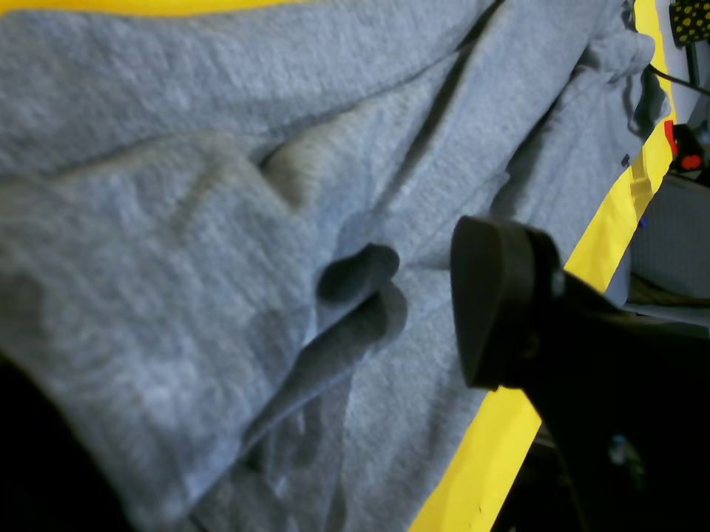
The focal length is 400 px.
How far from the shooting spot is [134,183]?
3.23 inches

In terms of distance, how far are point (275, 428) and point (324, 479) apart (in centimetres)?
2.5

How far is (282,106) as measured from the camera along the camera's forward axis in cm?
13.3

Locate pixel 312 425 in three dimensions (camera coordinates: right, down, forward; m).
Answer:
(-0.013, 0.049, 0.124)

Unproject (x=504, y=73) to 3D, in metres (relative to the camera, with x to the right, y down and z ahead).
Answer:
(0.078, -0.100, 0.207)

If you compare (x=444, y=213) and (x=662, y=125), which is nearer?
(x=444, y=213)

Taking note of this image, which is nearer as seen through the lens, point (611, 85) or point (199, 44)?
point (199, 44)

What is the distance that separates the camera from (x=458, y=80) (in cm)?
17.9

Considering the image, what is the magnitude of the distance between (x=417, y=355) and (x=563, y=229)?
0.604ft

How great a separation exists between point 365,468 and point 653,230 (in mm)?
1546

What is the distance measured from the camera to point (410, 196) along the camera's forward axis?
15.7cm

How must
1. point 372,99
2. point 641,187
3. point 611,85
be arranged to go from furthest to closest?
point 641,187 > point 611,85 > point 372,99

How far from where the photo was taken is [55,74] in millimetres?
93

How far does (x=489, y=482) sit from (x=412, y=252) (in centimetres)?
14.2

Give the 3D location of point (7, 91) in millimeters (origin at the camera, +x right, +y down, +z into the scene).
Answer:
(-75, -38, 87)

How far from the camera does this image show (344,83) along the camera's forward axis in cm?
15.1

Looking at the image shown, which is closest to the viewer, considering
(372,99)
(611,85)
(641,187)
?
(372,99)

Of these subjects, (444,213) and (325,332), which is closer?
(325,332)

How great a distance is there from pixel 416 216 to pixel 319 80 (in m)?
0.06

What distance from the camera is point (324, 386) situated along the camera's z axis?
0.12 m

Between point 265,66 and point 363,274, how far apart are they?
73 millimetres

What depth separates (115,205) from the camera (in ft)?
0.26

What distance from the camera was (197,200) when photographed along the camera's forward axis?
3.38 inches
